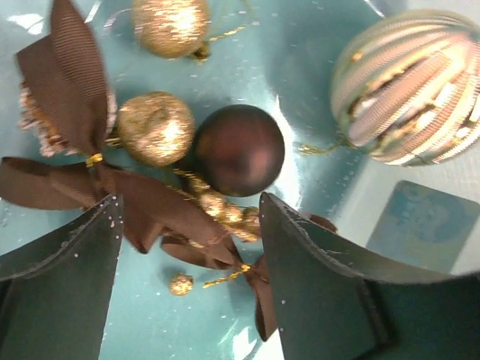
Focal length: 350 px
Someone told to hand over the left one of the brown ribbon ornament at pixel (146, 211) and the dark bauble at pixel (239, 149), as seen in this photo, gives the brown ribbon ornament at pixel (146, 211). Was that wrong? no
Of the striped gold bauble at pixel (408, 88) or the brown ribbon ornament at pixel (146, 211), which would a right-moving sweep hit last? the striped gold bauble
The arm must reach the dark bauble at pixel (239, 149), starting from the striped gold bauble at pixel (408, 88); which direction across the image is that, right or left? left
